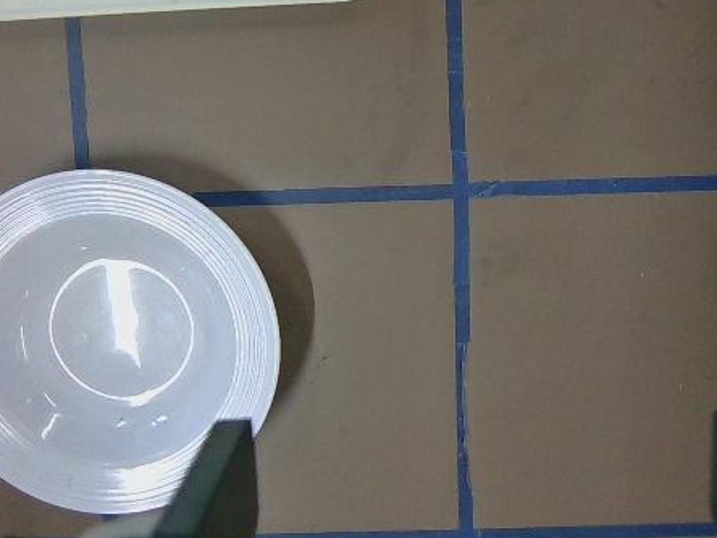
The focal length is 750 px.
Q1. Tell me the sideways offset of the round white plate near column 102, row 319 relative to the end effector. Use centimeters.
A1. left by 22.5 centimetres

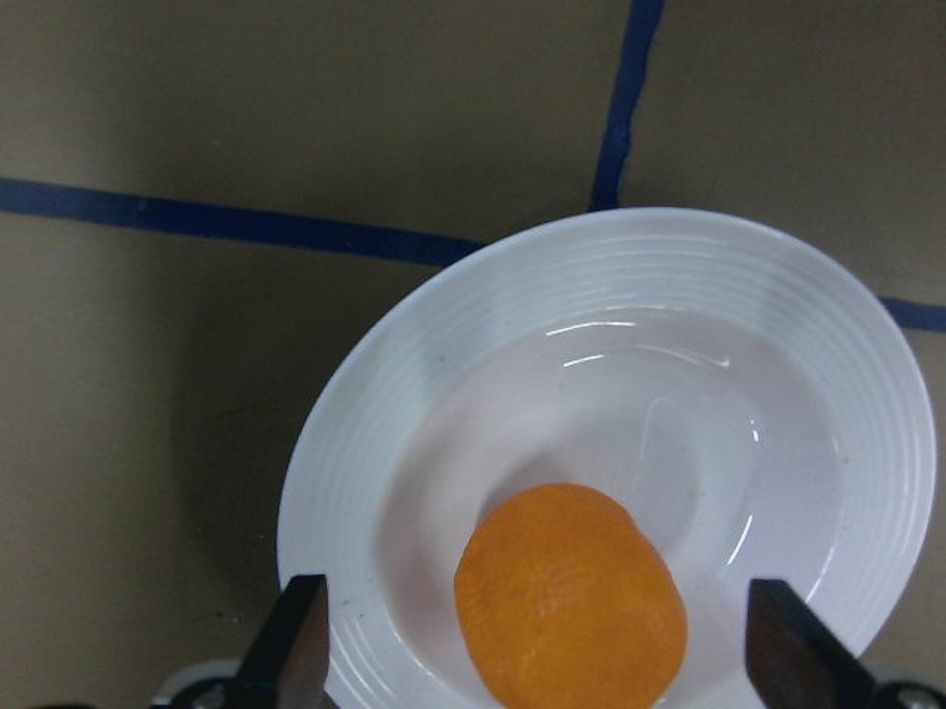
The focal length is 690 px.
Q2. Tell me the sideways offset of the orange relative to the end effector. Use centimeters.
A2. right by 1.3 centimetres

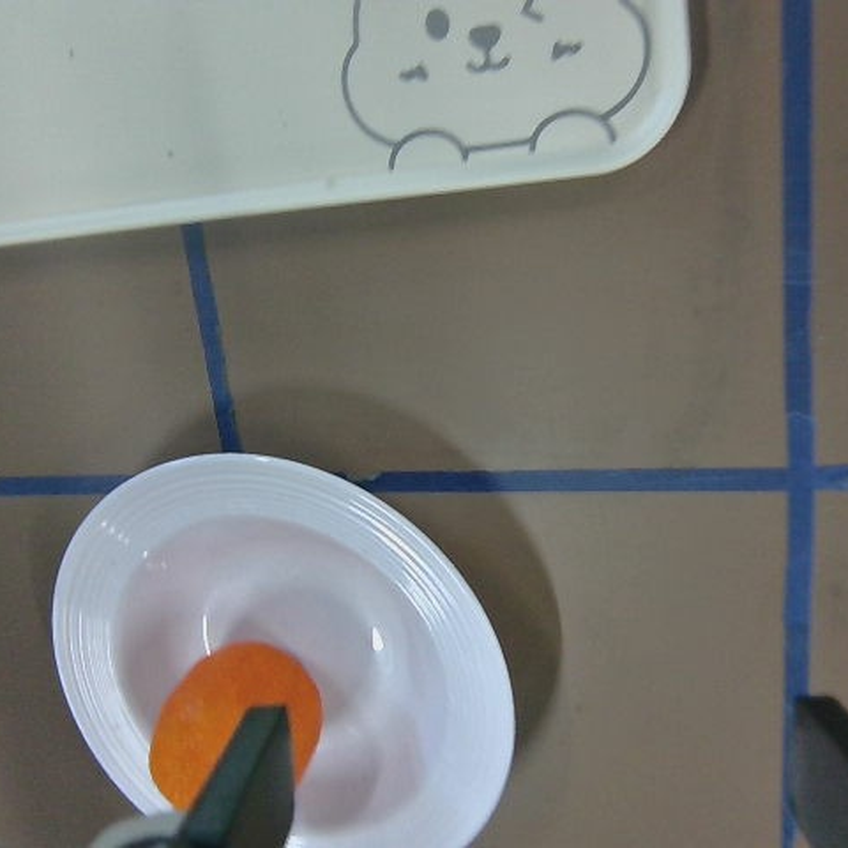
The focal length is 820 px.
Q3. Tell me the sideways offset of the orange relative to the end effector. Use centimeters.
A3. left by 11.3 centimetres

